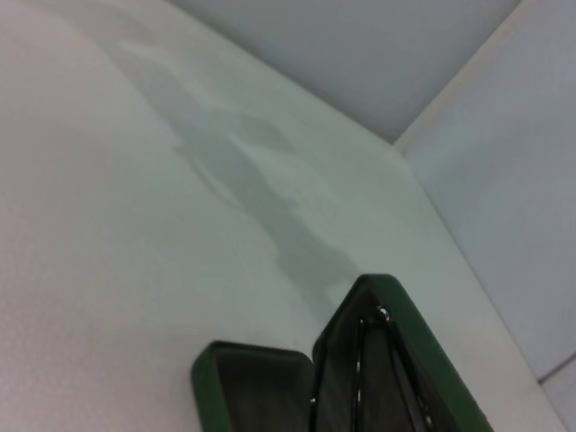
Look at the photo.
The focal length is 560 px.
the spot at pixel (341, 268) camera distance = 38 centimeters.
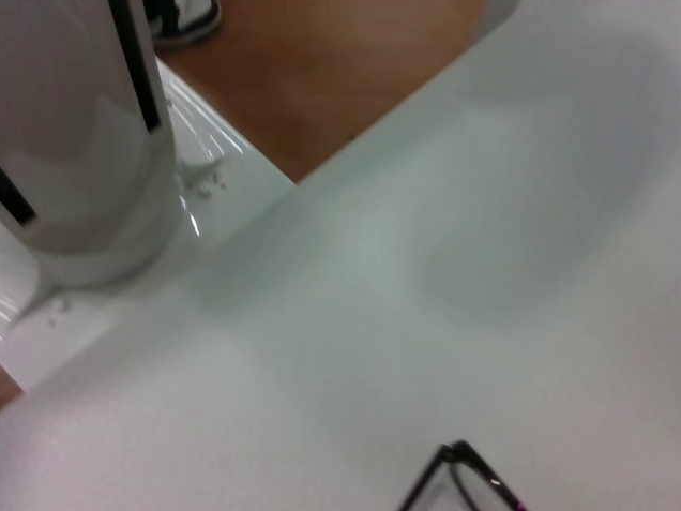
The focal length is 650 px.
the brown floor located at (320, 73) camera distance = 101 centimeters.
